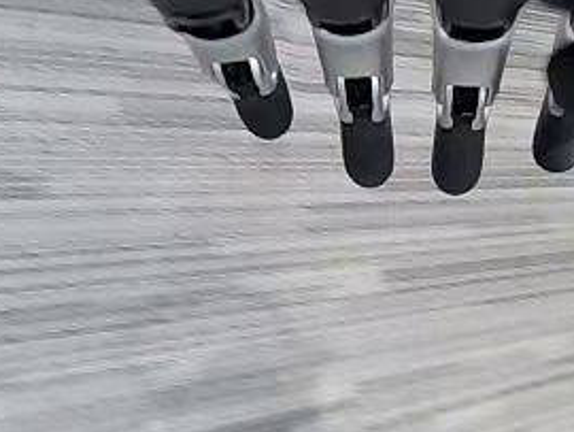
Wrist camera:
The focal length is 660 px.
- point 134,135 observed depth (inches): 25.2
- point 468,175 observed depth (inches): 7.3
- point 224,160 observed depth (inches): 26.2
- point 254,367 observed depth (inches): 24.5
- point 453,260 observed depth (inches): 29.2
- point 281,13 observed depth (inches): 28.8
